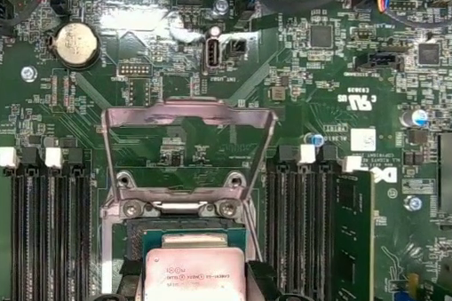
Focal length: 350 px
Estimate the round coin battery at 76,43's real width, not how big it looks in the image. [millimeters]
24
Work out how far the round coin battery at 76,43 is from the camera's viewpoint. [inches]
6.7
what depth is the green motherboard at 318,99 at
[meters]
0.181
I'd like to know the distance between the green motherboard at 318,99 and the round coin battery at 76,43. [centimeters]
12.4
